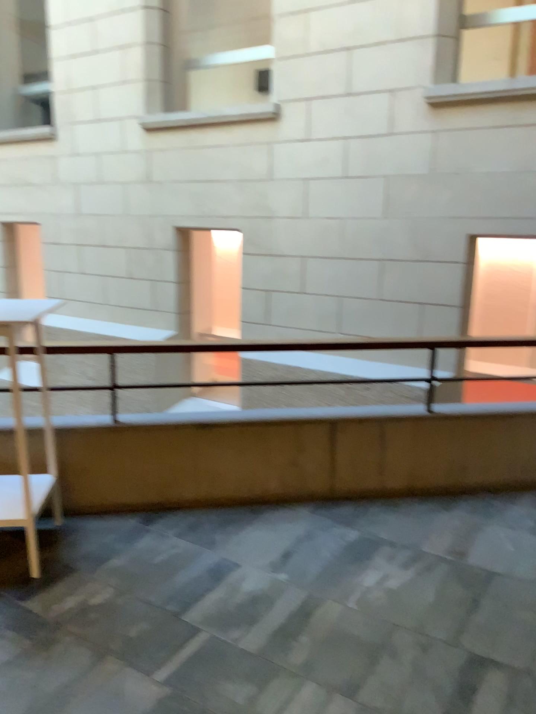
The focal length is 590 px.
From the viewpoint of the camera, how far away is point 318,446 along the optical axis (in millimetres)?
3422

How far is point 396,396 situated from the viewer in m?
3.59

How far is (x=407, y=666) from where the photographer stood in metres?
2.15

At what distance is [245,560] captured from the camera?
278cm

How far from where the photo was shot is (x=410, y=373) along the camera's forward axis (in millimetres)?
3541

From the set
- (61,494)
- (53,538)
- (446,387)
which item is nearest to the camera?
(53,538)

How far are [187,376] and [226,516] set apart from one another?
790 mm

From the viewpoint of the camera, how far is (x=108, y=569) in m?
2.70

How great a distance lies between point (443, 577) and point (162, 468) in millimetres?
1554

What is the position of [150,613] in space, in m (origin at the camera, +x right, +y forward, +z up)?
(-0.47, 2.40, -1.07)

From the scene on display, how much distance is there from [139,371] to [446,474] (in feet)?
6.30

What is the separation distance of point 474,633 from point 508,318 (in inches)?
78.1

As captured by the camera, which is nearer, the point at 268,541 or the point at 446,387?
the point at 268,541

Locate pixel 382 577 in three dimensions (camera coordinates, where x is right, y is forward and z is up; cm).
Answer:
(52, 269, -103)

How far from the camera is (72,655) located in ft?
7.11

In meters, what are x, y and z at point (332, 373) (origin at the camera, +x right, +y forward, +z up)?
(0.38, 3.43, -0.14)

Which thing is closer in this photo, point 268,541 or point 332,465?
point 268,541

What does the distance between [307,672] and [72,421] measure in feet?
5.69

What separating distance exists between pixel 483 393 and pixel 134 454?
2.13m

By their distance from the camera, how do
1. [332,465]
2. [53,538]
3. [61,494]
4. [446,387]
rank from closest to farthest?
[53,538]
[61,494]
[332,465]
[446,387]

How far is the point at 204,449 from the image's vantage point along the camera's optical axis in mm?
3307

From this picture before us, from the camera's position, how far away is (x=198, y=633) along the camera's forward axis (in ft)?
7.55

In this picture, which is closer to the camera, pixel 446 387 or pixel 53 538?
pixel 53 538
